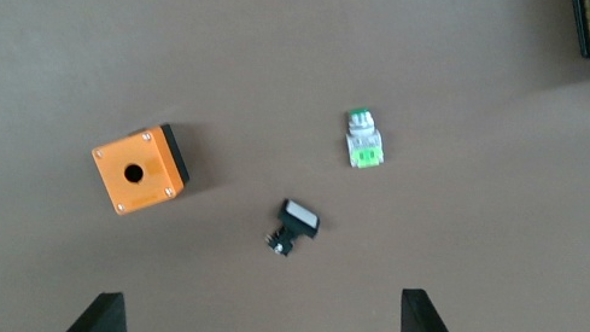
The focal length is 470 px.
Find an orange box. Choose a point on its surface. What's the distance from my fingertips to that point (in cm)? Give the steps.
Where the fingertips would meet: pixel (266, 301), depth ≈ 16.4 cm
Orange box: pixel (142, 170), depth ≈ 51.6 cm
Ahead = object depth - fingertip depth = 51.6 - 16.4 = 35.2 cm
Right of the fingertips ≈ -15.8 cm
Down from the fingertips ≈ -1.1 cm
Total distance = sqrt(ahead^2 + right^2 + down^2) = sqrt(35.2^2 + (-15.8)^2 + (-1.1)^2) = 38.6 cm
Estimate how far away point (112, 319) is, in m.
0.140
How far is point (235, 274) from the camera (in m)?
0.587
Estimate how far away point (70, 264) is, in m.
0.592
